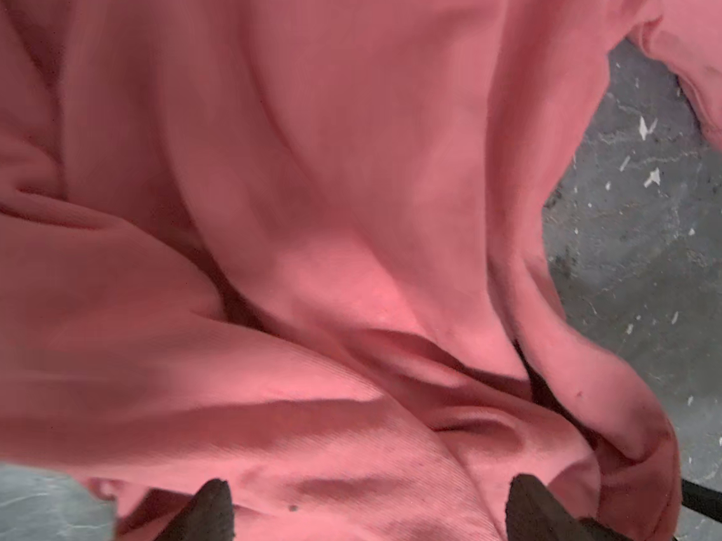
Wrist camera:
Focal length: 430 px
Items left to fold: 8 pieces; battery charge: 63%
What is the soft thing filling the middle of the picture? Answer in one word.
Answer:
Fabric
Please identify which of pixel (404, 432) and pixel (9, 101) is nearest the camera.
Answer:
Pixel (9, 101)
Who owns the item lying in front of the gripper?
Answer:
The photo can't show that.
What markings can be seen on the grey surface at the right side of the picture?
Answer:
It has small white flecks and thin, crack-like lines.
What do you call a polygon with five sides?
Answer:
A pentagon
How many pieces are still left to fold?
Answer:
8 pieces
